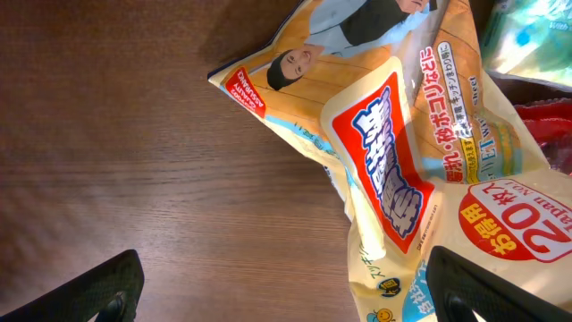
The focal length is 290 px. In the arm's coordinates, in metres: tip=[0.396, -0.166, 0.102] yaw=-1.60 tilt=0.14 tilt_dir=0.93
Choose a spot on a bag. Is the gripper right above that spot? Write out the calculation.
Bag: at (366, 85)
Where the gripper would land: (305, 153)
Error right in the picture ≈ 0.027 m
Error up in the picture ≈ 0.052 m
Picture right, in the arm's axes = (cos(yaw), sin(yaw)) = (cos(-1.60), sin(-1.60)) = (-0.029, -1.000)
Picture up, in the arm's axes = (-sin(yaw), cos(yaw)) = (1.000, -0.029)
Move = error right × picture right + error up × picture up = 0.027 × (-0.029, -1.000) + 0.052 × (1.000, -0.029) = (0.051, -0.029) m
New position = tip + move = (0.396, -0.166) + (0.051, -0.029) = (0.447, -0.195) m
Distance to move = √(0.051² + (-0.029)²) = 0.059 m
Lined up (within 0.02 m)? 0.059 ≥ 0.02, so no
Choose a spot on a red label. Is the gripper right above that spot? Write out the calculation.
Red label: at (239, 86)
Where the gripper would land: (305, 153)
Error right in the picture ≈ -0.033 m
Error up in the picture ≈ 0.048 m
Picture right, in the arm's axes = (cos(yaw), sin(yaw)) = (cos(-1.60), sin(-1.60)) = (-0.029, -1.000)
Picture up, in the arm's axes = (-sin(yaw), cos(yaw)) = (1.000, -0.029)
Move = error right × picture right + error up × picture up = -0.033 × (-0.029, -1.000) + 0.048 × (1.000, -0.029) = (0.049, 0.032) m
New position = tip + move = (0.396, -0.166) + (0.049, 0.032) = (0.445, -0.134) m
Distance to move = √(0.049² + 0.032²) = 0.059 m
Lined up (within 0.02 m)? 0.059 ≥ 0.02, so no
